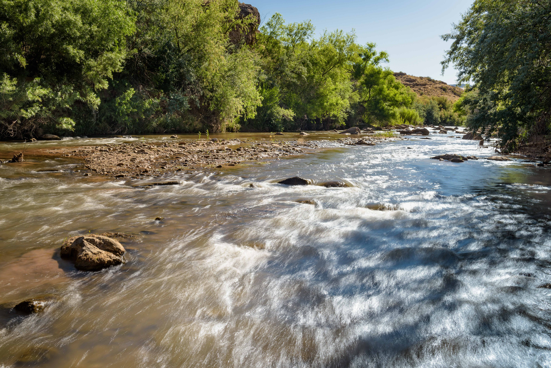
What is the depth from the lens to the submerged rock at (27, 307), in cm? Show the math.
Edges: (14, 308), (45, 305)
Physical span across the view ≈ 29.9 cm
Apparent span = √((45 − 14)² + (308 − 305)²) = 31 px
Focal length ≈ 300 px
Depth = focal length × physical span / apparent span = 300 × 29.9 / 31 = 289.4 cm
